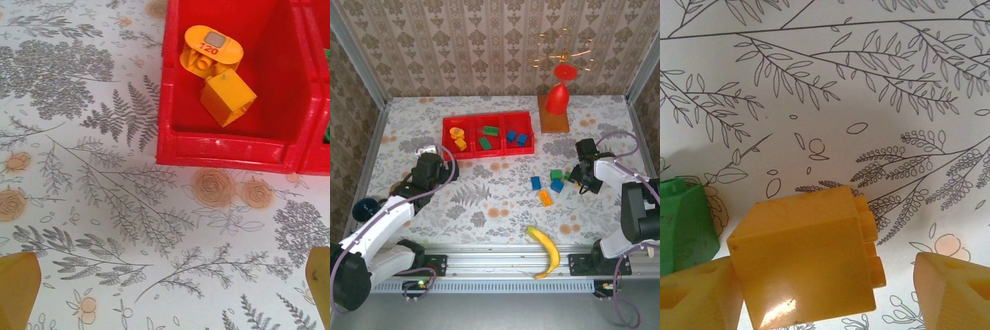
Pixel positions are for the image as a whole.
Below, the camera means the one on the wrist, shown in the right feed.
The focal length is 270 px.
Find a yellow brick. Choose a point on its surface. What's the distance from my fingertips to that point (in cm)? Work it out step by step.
Where the fingertips would meet: at (830, 266), depth ≈ 9.3 cm
Yellow brick: at (804, 265), depth ≈ 7.6 cm
Ahead = object depth - fingertip depth = 7.6 - 9.3 = -1.7 cm
Right of the fingertips ≈ -0.8 cm
Down from the fingertips ≈ -0.7 cm
Total distance = √(ahead² + right² + down²) = √((-1.7)² + (-0.8)² + (-0.7)²) = 2.0 cm
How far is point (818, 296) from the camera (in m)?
0.079
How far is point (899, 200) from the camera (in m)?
0.106
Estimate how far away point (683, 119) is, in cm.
10.0
